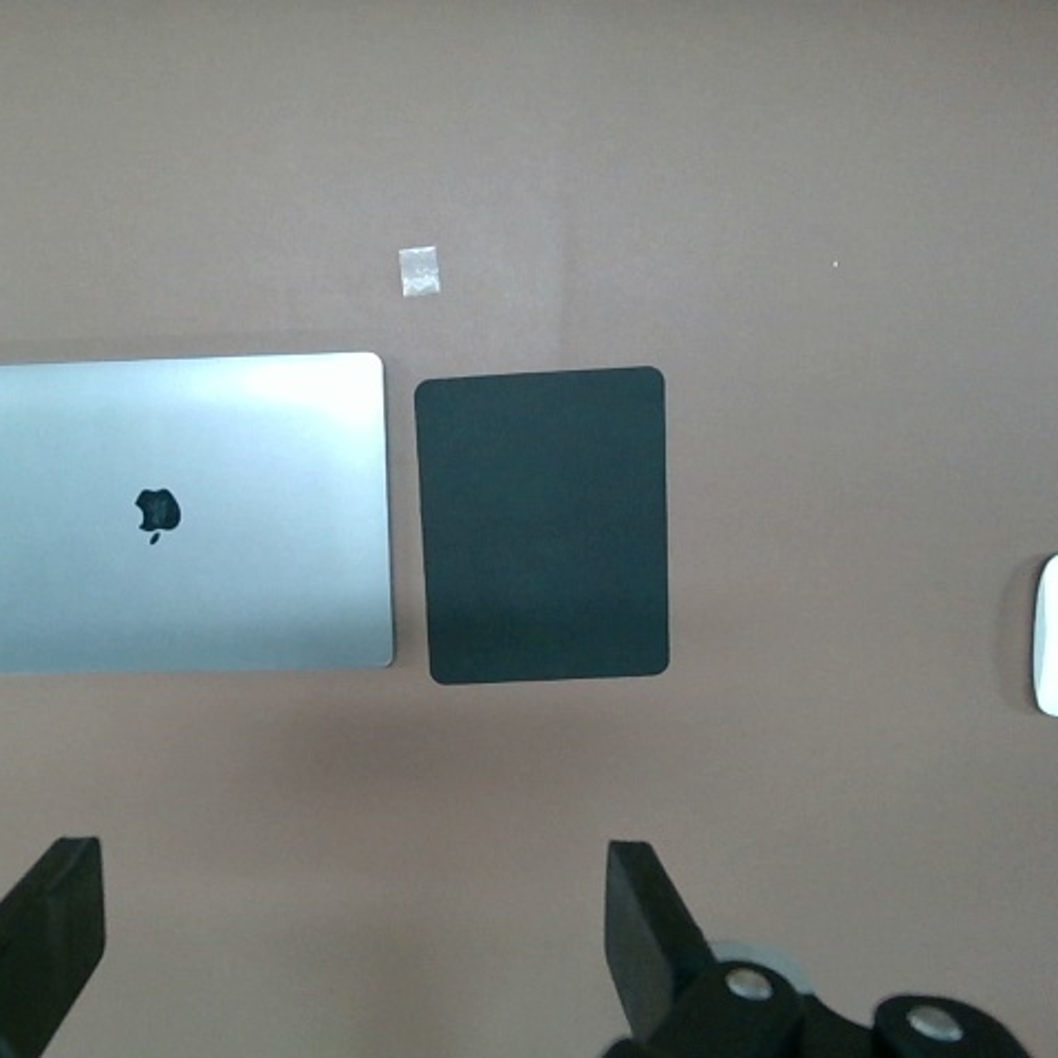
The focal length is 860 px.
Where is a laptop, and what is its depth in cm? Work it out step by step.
Pixel: (155, 516)
Edges: (157, 359), (169, 672)
Apparent size = √((169 − 157)² + (672 − 359)²) = 313 px
Physical size ≈ 21.2 cm
Depth = focal length × physical size ÷ apparent size = 860 × 21.2 ÷ 313 = 58.2 cm
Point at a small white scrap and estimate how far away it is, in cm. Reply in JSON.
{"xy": [415, 263], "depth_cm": 55.1}
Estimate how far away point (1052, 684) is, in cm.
56.5
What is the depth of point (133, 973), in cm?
63.4
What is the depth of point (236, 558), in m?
0.574
